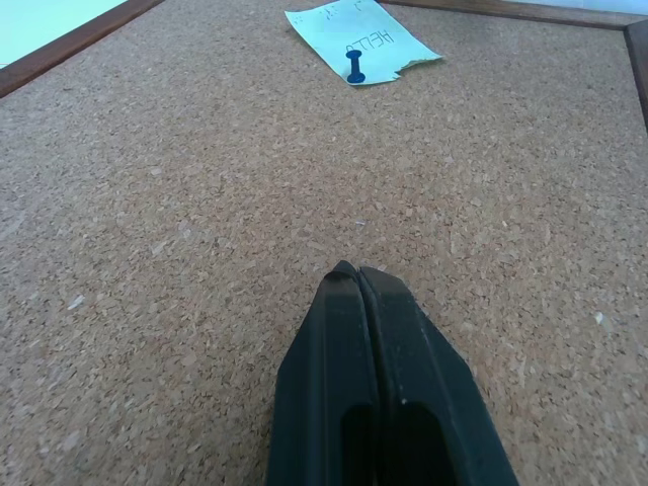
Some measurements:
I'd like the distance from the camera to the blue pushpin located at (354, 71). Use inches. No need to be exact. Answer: 7 inches
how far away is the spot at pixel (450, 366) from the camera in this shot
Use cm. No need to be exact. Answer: 7 centimetres
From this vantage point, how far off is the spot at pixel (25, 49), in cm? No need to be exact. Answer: 22 centimetres
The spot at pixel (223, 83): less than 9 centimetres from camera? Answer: Nope
